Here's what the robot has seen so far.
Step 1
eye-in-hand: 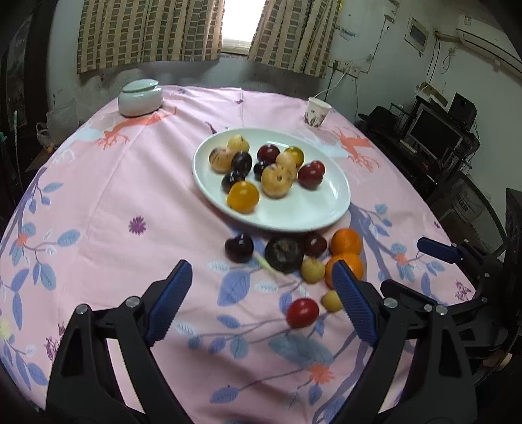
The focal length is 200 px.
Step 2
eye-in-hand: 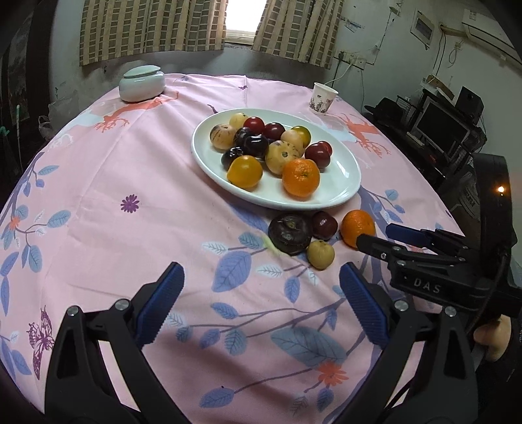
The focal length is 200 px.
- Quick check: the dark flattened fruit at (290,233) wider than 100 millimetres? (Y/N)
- N
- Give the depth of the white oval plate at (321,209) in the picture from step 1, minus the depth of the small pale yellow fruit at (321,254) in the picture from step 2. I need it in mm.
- 121 millimetres
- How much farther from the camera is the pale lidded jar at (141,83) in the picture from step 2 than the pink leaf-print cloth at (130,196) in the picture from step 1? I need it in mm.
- 125 millimetres
